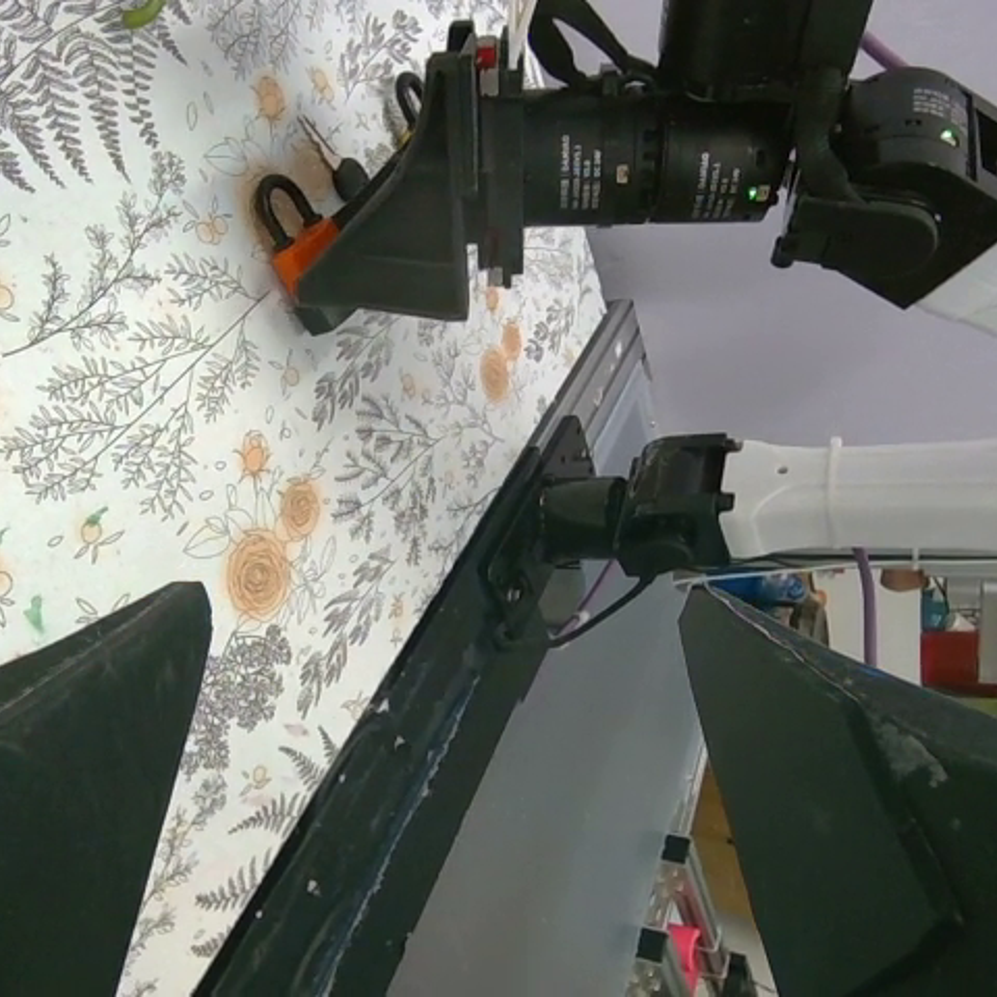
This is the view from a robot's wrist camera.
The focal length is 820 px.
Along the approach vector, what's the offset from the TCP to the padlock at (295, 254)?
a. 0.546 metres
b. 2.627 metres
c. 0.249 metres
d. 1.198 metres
c
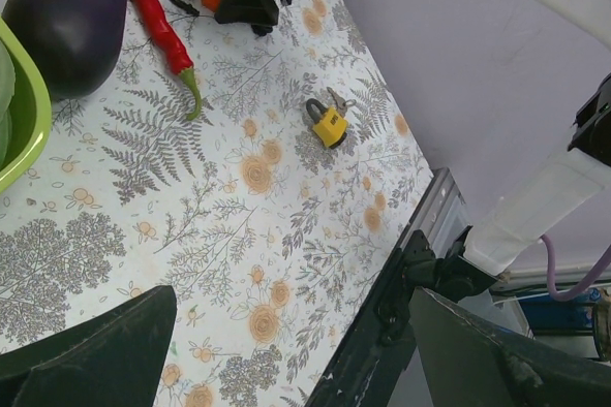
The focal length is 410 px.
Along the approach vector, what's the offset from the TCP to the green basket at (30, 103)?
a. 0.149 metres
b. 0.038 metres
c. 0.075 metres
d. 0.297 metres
a
